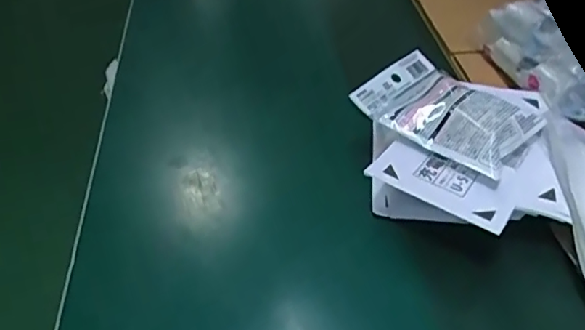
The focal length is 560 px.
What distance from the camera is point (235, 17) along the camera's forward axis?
2.688 ft

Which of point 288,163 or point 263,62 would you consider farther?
point 288,163

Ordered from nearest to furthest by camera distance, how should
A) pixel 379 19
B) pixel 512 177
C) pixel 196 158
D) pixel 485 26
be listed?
pixel 512 177 < pixel 485 26 < pixel 379 19 < pixel 196 158

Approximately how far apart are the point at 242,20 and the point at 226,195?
0.306 metres

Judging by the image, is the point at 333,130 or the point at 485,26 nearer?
the point at 485,26

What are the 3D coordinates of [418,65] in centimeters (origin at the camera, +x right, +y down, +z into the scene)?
(11.1, -8.7, 49.3)

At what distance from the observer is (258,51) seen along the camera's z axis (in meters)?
0.850

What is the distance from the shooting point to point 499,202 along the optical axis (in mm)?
402

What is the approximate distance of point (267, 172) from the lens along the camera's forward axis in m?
0.959

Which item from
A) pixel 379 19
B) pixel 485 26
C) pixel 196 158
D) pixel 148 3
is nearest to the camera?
pixel 485 26

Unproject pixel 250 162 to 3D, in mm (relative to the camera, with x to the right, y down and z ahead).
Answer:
(-70, -4, 945)

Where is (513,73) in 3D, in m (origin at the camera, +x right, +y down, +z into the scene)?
(0.214, -0.088, 0.543)

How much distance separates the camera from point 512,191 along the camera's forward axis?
41.1 cm

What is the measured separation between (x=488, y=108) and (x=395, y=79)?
0.268ft

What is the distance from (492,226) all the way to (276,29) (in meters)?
0.510

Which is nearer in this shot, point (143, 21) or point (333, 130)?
point (143, 21)

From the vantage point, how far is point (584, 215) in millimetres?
390

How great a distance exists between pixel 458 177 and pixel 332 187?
593mm

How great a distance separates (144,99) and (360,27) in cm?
33.3

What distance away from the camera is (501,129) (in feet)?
1.376

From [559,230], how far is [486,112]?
102 mm

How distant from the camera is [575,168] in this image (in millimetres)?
404

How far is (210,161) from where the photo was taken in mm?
920
